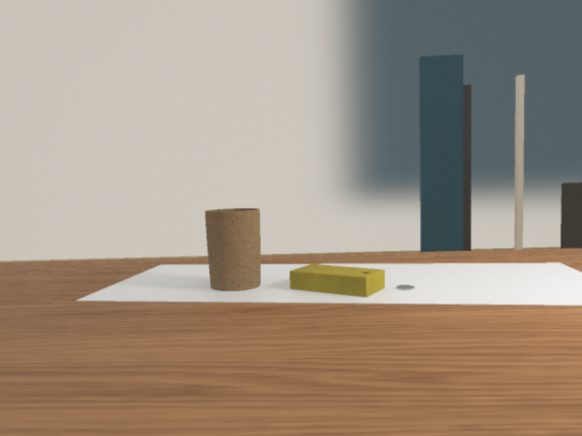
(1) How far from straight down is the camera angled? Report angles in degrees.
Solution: 86°.
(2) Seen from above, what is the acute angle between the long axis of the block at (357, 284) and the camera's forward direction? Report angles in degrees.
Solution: 57°.
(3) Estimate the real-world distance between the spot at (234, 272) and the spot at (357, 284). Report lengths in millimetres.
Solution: 146 millimeters.
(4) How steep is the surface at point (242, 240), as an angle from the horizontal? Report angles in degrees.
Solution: 89°.
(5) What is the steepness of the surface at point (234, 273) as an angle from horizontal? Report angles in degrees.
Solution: 88°.
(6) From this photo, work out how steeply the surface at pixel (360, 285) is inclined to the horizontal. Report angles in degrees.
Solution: 90°.
